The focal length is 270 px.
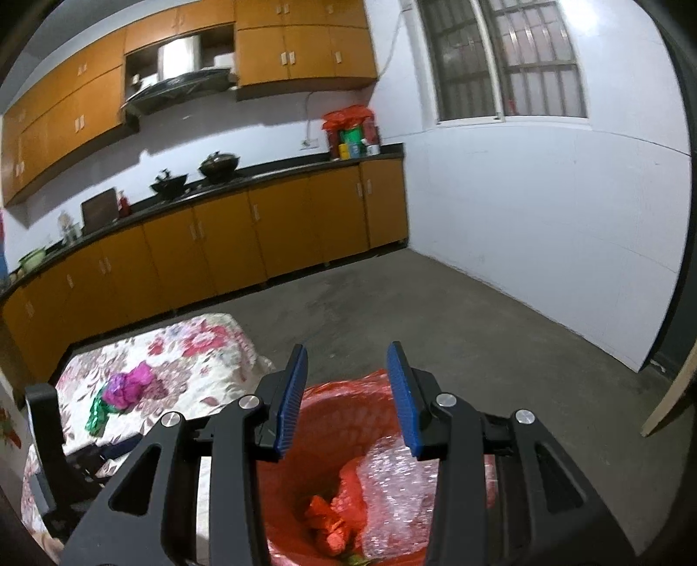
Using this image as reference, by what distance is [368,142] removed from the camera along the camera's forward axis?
79.44 inches

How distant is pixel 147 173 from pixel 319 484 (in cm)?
239.6

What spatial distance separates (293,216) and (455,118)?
1332 mm

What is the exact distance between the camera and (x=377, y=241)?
2.087m

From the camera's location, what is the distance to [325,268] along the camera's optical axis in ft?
6.732

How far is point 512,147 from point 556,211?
39.4 cm

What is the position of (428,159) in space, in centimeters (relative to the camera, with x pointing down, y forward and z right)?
(-85.1, 166.1, 55.8)

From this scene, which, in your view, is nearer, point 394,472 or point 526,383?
point 394,472

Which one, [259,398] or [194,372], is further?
[194,372]

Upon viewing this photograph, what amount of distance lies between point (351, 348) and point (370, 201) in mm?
1169

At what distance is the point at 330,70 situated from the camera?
1.595m

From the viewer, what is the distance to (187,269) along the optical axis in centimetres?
156.9

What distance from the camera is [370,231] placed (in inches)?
79.88

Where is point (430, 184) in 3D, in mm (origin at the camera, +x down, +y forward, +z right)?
(-685, 1732, 577)

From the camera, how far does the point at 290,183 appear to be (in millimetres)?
1664

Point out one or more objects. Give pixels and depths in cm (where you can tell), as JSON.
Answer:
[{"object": "bin", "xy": [322, 419], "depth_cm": 34.9}, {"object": "bubble wrap", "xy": [400, 492], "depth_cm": 25.9}, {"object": "orange bag", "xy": [329, 523]}]

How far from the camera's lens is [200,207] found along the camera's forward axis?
4.855 ft

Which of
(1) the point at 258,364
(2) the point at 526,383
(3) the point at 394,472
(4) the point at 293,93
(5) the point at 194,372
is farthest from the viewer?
(4) the point at 293,93
